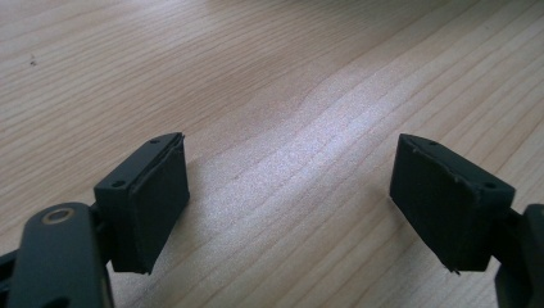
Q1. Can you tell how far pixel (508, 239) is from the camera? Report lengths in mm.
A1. Depth: 62 mm.

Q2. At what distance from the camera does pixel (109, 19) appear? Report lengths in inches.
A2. I'd estimate 5.3 in.

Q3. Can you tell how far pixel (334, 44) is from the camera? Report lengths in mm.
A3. Estimated at 135 mm.

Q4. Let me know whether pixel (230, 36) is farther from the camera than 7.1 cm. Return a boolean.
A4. true

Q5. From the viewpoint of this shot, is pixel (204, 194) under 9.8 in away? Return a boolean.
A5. true

